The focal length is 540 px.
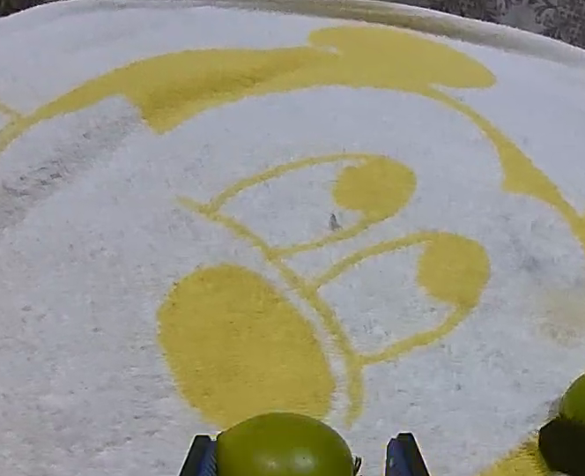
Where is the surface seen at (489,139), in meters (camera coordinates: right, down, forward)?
(0.123, -0.064, 0.323)

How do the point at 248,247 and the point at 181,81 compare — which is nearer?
the point at 248,247

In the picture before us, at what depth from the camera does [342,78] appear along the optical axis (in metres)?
0.355

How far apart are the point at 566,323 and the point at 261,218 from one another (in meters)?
0.138

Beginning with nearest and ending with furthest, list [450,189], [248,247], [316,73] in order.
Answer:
1. [248,247]
2. [450,189]
3. [316,73]

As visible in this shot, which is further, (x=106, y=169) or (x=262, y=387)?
(x=106, y=169)

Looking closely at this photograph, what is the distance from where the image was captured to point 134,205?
22.5cm

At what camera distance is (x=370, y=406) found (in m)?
0.165

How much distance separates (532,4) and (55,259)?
0.606 m

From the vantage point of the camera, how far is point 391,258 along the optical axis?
0.730 feet

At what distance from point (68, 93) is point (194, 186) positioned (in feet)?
0.391

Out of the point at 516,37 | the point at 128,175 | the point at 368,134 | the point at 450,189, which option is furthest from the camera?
the point at 516,37

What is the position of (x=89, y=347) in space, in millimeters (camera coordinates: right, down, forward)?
(-67, 35, 166)

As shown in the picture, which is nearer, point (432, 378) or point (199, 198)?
point (432, 378)

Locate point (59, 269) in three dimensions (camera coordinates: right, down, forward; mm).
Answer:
(-88, 10, 192)

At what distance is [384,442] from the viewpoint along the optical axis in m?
0.155

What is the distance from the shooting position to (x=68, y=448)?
0.137m

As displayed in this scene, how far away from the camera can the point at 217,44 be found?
374 mm

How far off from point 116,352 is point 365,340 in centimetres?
8.5

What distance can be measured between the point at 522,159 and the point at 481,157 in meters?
0.030

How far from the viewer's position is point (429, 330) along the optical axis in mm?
194

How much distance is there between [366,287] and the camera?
0.208 metres

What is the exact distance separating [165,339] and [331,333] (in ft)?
0.189
